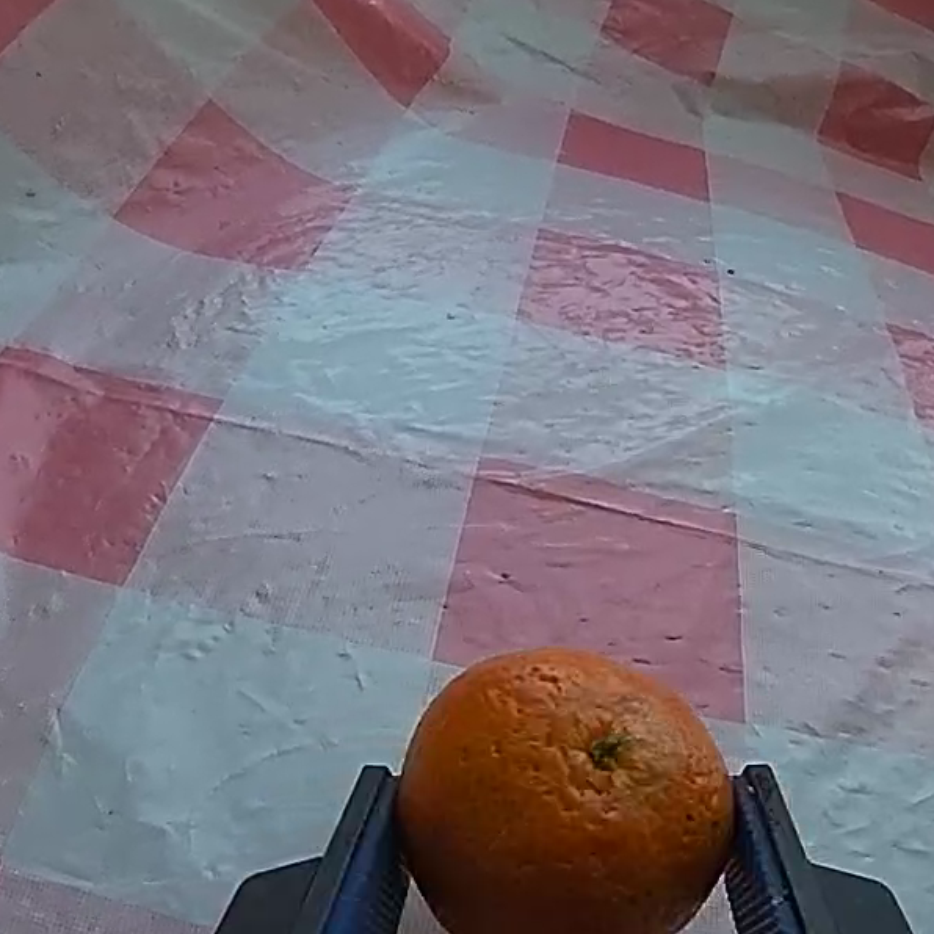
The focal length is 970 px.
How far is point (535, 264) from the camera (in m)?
0.268
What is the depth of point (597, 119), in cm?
36.0
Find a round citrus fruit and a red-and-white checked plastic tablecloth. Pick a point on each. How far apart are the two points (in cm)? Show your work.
Round citrus fruit: pixel (569, 812), depth: about 10.1 cm
Red-and-white checked plastic tablecloth: pixel (412, 271), depth: about 25.1 cm
Offset in the image plane: about 11.3 cm
Depth offset = 25.1 - 10.1 = 15.0 cm
Total distance = sqrt(offset in the image plane^2 + depth offset^2) = sqrt(11.3^2 + 15.0^2) = 18.8 cm
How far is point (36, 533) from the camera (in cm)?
16.1
